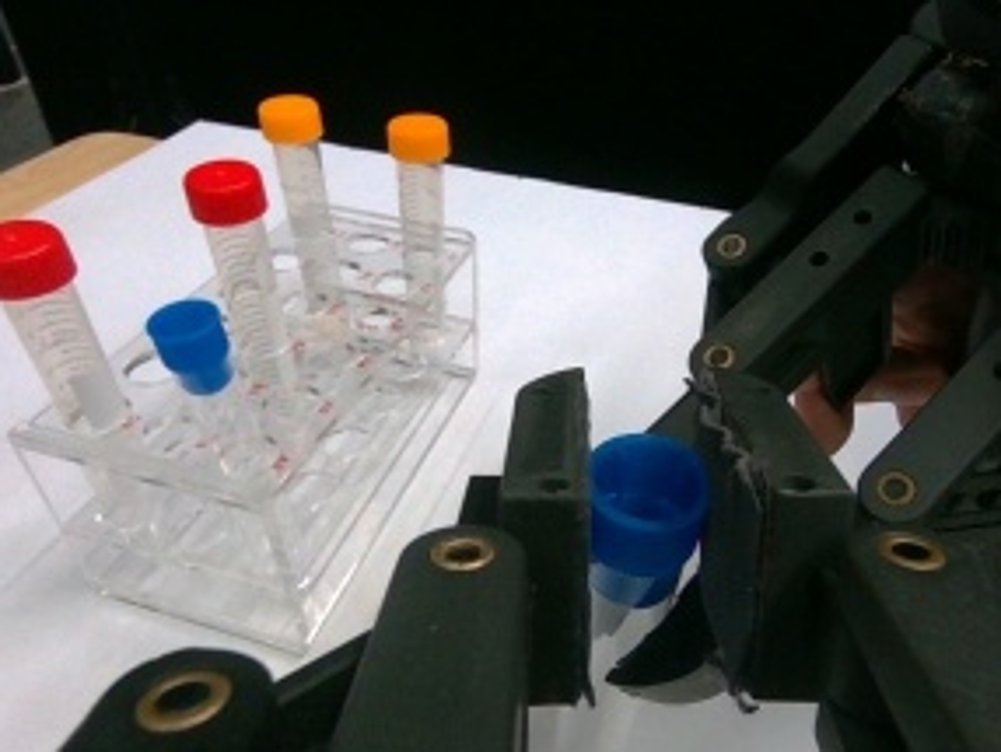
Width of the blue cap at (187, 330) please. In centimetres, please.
roughly 1.5 centimetres

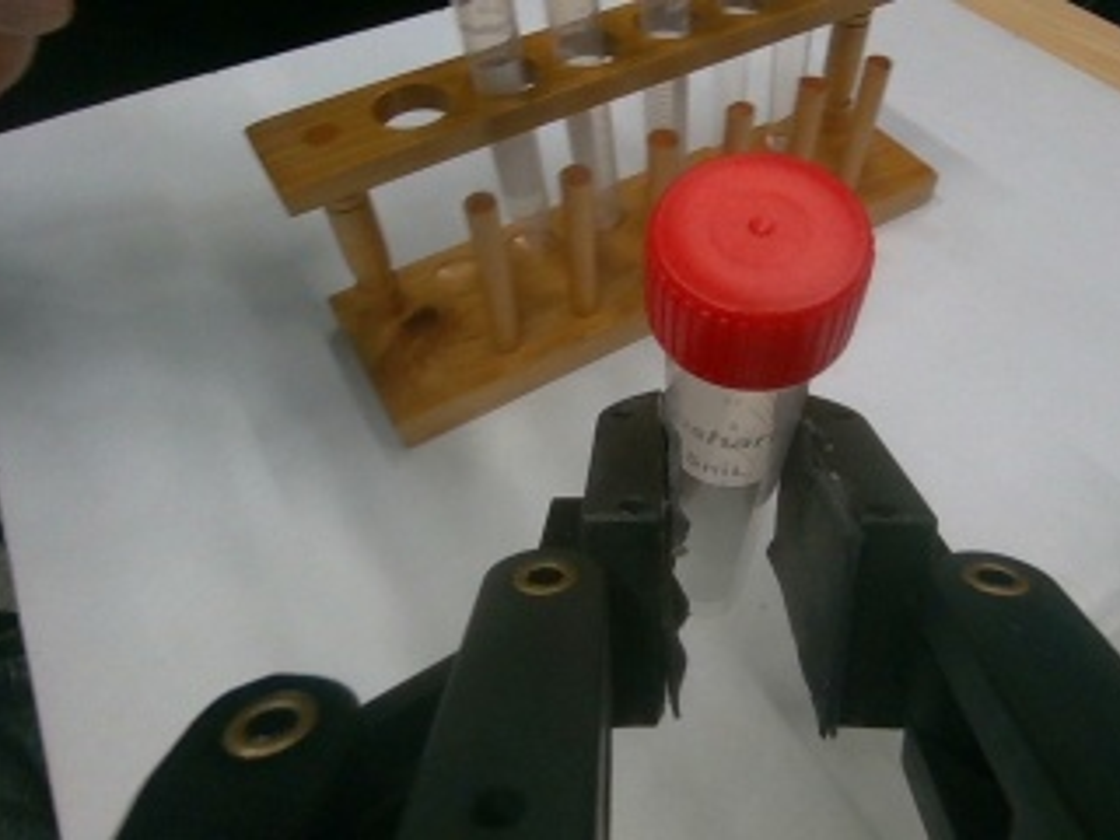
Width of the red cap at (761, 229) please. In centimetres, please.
roughly 1.5 centimetres

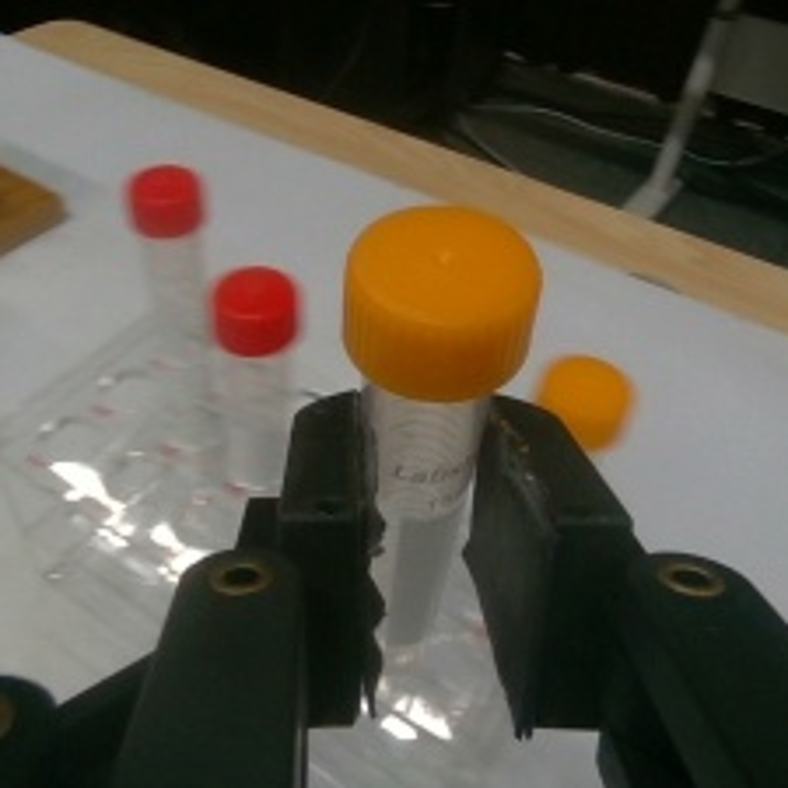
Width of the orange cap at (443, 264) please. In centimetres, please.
roughly 1.7 centimetres

